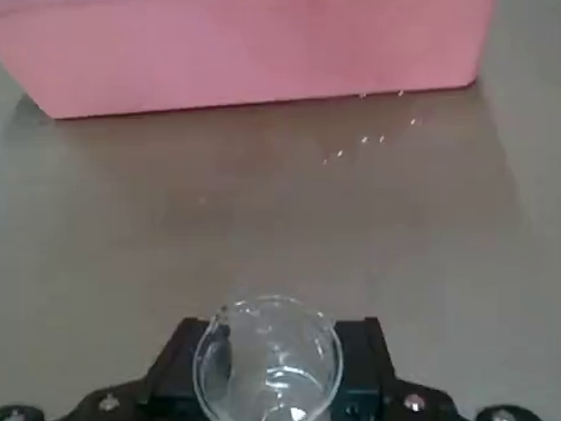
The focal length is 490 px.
<question>Camera-to-waste liquid container at [259, 35] range? Answer in m.</question>
<answer>0.277</answer>
<question>Determine whether the surface at [445, 95] is positioned at a distance of less than 0.8 metres from the camera. Return a boolean.</question>
<answer>True</answer>
<question>How far away from the viewer does the surface at [412, 420] sit? Answer in m.</question>
<answer>0.095</answer>
<question>Is the surface at [170, 257] less than 0.12 metres away from where the picture was taken? Return a boolean.</question>
<answer>False</answer>
<question>Does the surface at [146, 282] or the surface at [95, 158] sit farther from the camera?</question>
<answer>surface at [95, 158]</answer>
<question>Tell me the distance from the viewpoint to the surface at [119, 235]. Answer in m.</question>
<answer>0.276</answer>
